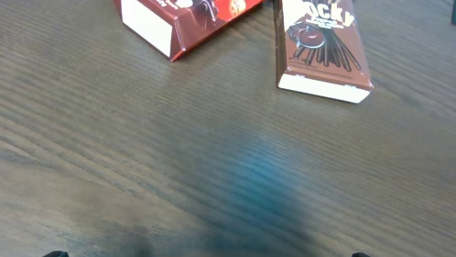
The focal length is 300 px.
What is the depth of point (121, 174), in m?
0.19
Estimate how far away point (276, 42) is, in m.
0.28
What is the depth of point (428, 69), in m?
0.31
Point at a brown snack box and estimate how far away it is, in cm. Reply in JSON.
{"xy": [323, 69], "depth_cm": 23.9}
